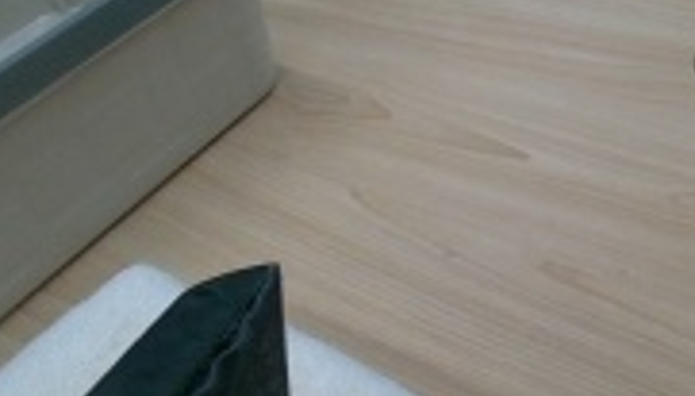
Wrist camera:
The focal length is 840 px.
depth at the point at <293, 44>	17.7 inches
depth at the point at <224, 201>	14.3 inches
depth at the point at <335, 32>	17.8 inches
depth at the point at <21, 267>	13.1 inches
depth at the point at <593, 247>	11.9 inches
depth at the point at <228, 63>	15.1 inches
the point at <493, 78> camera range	15.6 inches
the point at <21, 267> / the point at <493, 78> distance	8.5 inches
